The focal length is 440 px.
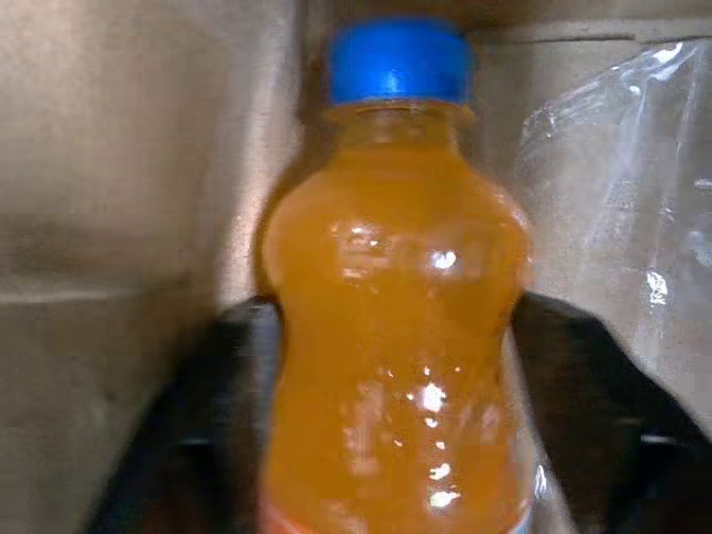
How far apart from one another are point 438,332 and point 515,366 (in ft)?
0.086

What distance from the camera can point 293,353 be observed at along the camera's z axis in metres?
0.092

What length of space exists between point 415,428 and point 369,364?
1.6 cm

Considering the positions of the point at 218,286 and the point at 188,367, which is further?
the point at 218,286

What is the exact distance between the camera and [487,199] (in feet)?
0.300

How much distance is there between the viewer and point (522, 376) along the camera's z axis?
0.094 metres

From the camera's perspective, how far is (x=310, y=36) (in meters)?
0.106

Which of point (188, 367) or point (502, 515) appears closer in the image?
point (188, 367)

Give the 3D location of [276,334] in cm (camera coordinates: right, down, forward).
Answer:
(-1.6, 1.4, 9.1)

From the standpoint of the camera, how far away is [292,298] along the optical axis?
90 mm

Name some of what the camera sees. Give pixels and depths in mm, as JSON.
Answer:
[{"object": "blue cap", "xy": [399, 58], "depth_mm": 84}]

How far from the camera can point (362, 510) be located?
0.288ft

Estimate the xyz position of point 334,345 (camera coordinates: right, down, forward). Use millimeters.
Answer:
(-4, 16, 88)

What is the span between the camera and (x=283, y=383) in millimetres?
93

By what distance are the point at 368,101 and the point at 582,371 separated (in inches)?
2.49

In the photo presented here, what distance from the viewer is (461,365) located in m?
0.089

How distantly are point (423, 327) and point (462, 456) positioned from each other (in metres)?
0.029
